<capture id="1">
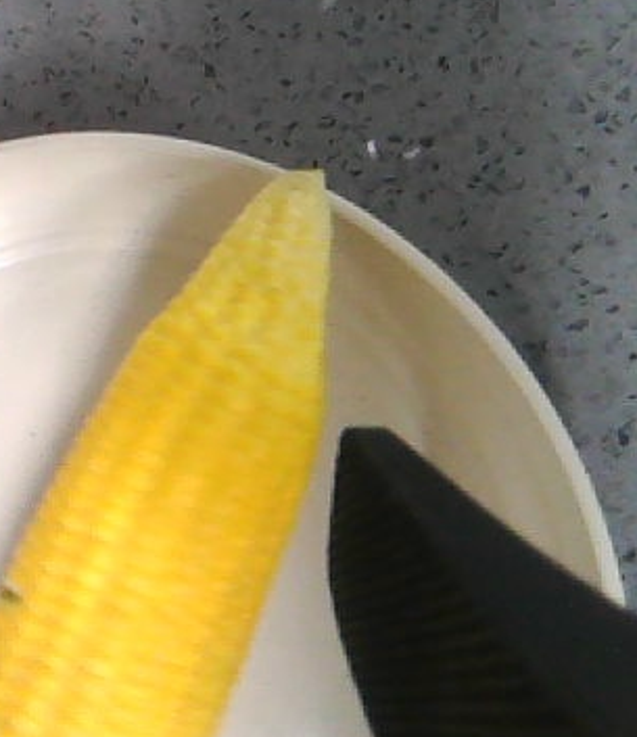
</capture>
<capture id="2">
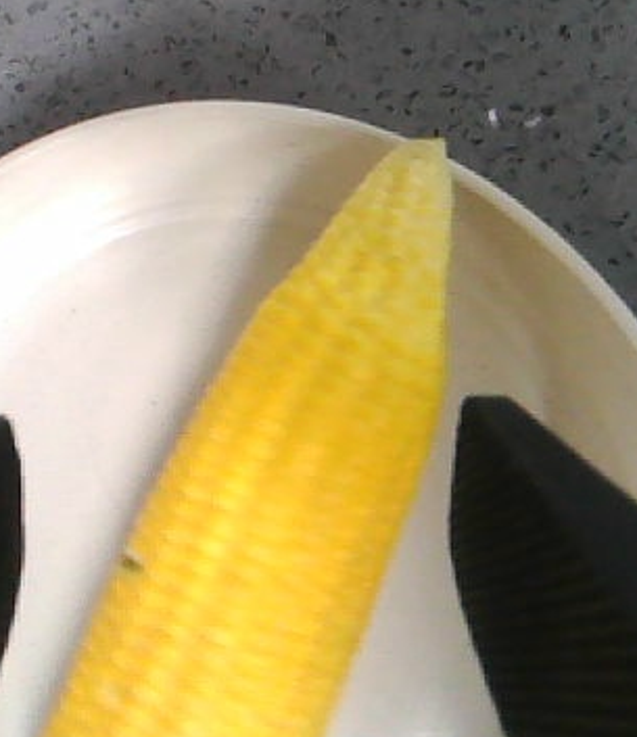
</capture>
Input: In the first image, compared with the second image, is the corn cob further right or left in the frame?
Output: left
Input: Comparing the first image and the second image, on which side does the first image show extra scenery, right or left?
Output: right
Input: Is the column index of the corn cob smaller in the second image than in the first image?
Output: no
